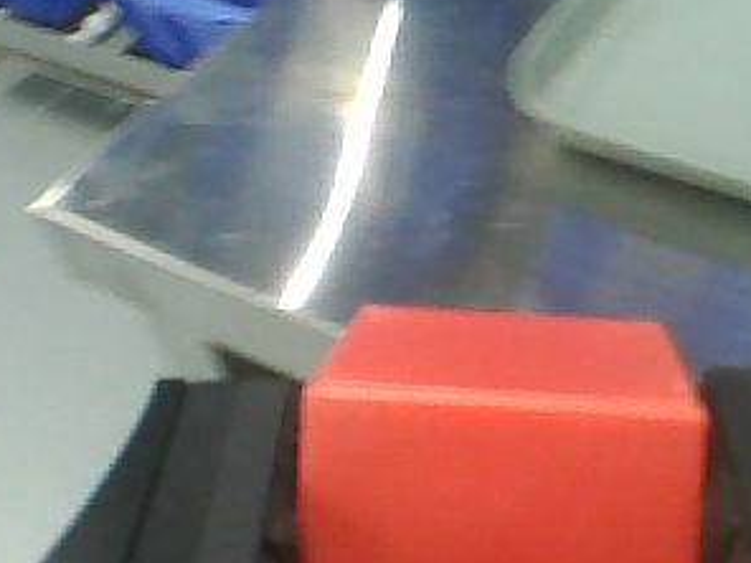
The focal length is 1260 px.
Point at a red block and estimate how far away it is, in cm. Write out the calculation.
Position in the image: (503, 465)
Edge pixels: (302, 538), (695, 551)
Size in the image = √((695 − 302)² + (551 − 538)²) = 393 px
True size ≈ 3.1 cm
Depth = focal length × true size ÷ size in the image = 1260 × 3.1 ÷ 393 = 9.9 cm
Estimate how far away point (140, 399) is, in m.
1.28
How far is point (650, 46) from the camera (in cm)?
45.8
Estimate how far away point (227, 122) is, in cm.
47.1
